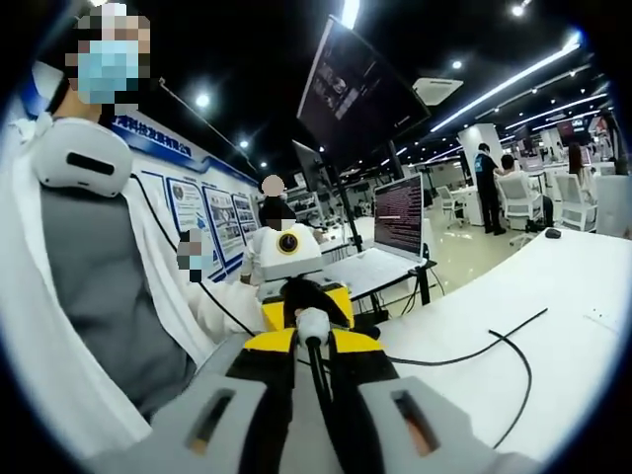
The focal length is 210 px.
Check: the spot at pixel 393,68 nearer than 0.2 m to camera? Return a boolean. False
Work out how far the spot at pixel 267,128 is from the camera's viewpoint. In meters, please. Looks like 3.369 m.
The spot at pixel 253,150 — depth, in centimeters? It's 401.5 cm away.
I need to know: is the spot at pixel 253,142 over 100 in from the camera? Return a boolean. True
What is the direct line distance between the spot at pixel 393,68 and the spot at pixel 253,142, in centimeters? About 399.6 cm apart.
